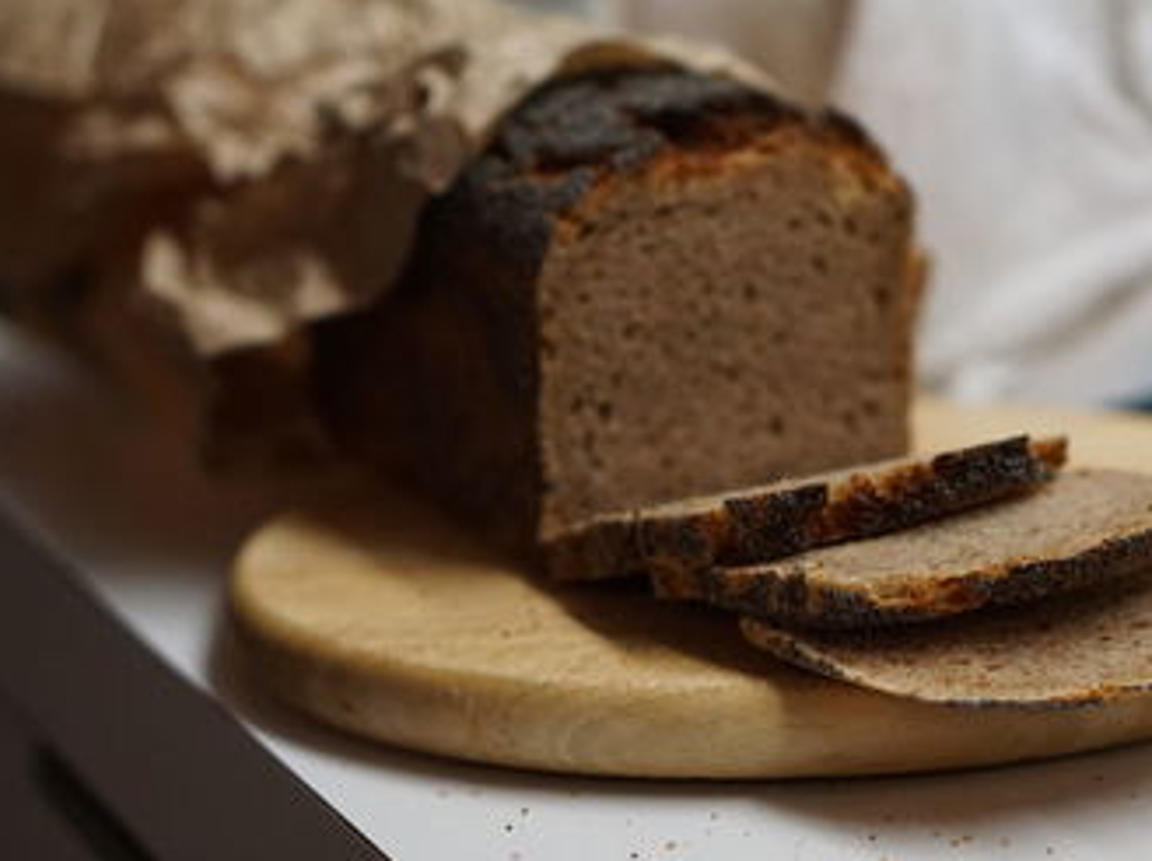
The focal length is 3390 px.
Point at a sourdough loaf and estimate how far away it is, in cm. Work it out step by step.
Pixel: (639, 309)
Endpoints: (323, 407), (905, 218)
Apparent size = √((905 − 323)² + (407 − 218)²) = 612 px
Actual size ≈ 16.7 cm
Depth = focal length × actual size / apparent size = 3390 × 16.7 / 612 = 92.5 cm
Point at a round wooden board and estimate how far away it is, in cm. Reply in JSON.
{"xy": [695, 677], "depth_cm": 81.0}
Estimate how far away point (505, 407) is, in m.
0.924
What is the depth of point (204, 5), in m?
1.118
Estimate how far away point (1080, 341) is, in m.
1.146
